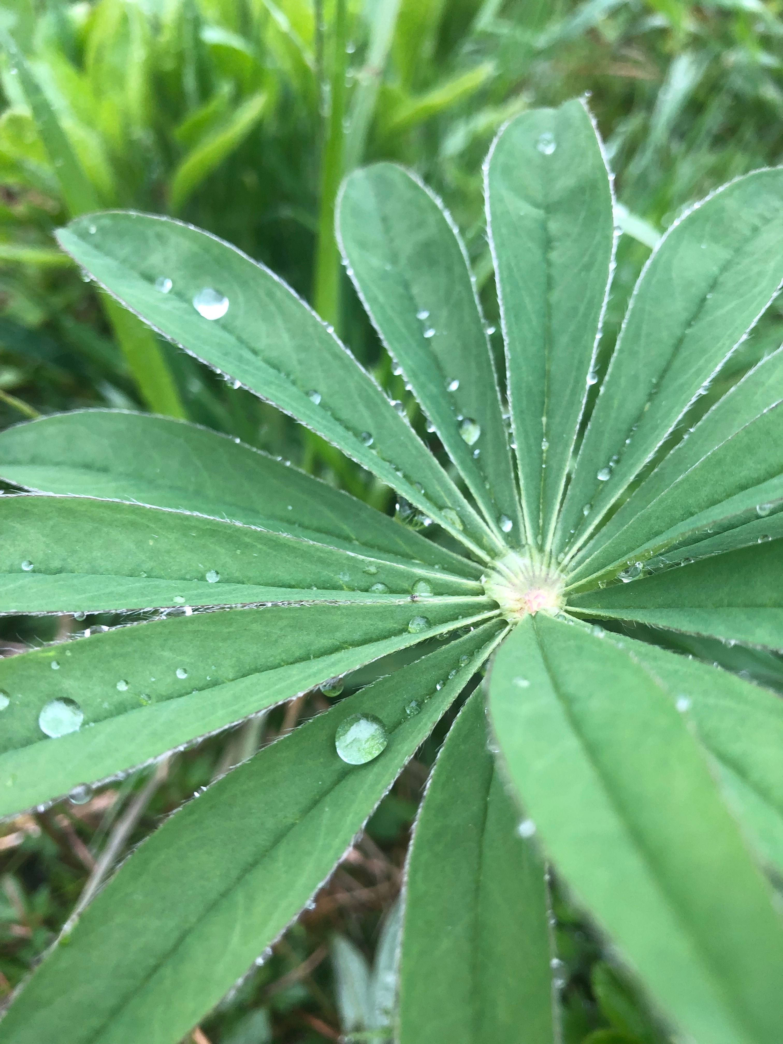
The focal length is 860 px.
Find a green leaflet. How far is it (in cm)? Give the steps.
Position in the image: (548, 286)
Opposite edges: (545, 543), (551, 111)
Span in pixels = sqrt((551 - 545)^2 + (543 - 111)^2) = 432 px
Real span ≈ 5.3 cm
Distance from the camera = focal length * real span / span in pixels = 860 * 5.3 / 432 = 10.6 cm
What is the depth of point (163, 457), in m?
0.104
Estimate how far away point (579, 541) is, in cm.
10.4
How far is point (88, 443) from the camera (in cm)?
10.5
